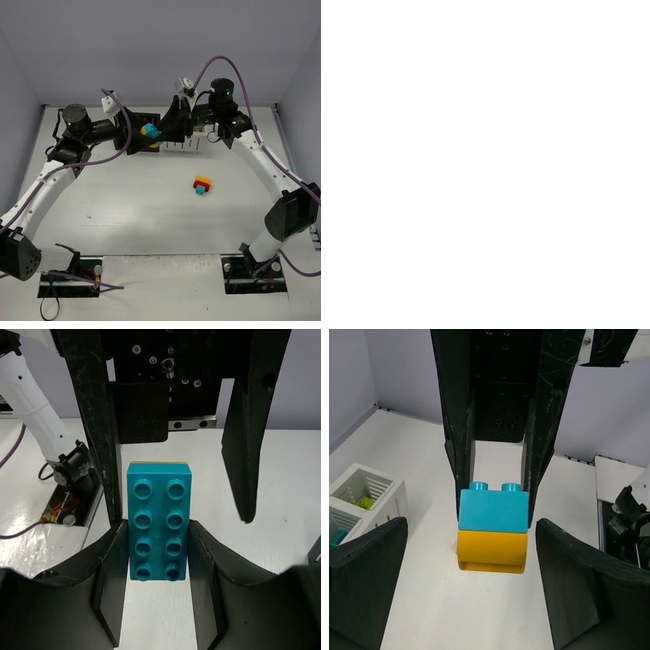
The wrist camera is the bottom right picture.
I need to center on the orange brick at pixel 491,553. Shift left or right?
Right

